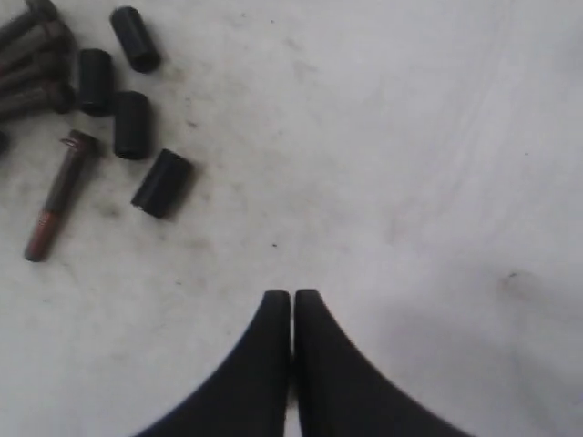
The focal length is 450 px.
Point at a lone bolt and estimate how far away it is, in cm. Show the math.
Location: (59, 195)
Endpoints: (25, 258), (84, 134)
Size in the image = √((84 − 25)² + (258 − 134)²) = 137 px
True size ≈ 7.3 cm
Distance = focal length × true size ÷ size in the image = 450 × 7.3 ÷ 137 = 24.0 cm
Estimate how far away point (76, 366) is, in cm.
22.7
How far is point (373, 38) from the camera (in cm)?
24.2
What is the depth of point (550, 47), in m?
0.225
